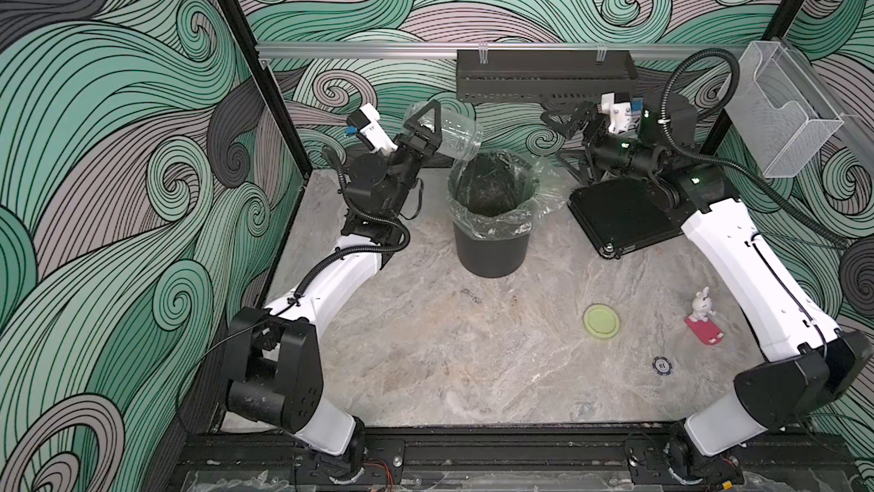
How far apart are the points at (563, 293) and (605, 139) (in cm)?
48.0
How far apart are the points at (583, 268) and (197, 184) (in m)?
0.86
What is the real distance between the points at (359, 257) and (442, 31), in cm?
62.3
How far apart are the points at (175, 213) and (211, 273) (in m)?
0.16
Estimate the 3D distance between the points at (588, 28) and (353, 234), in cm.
70.9
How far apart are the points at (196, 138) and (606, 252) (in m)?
0.92
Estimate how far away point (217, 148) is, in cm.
87.3
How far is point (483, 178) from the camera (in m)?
0.98
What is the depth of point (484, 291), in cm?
97.9
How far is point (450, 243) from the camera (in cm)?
106.6
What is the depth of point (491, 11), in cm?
90.5
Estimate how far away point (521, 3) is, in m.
0.90
